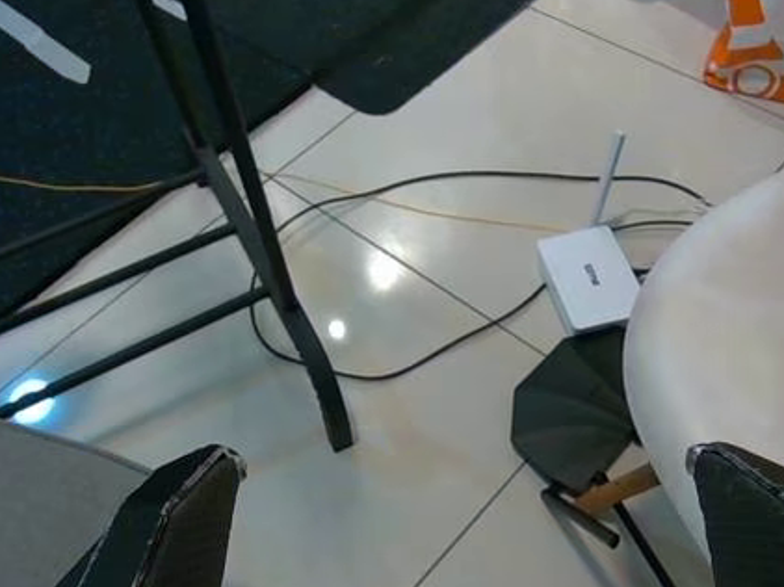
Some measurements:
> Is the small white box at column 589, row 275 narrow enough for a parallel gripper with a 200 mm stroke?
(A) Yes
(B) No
(A) Yes
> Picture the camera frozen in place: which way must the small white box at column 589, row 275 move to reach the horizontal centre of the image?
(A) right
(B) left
(B) left
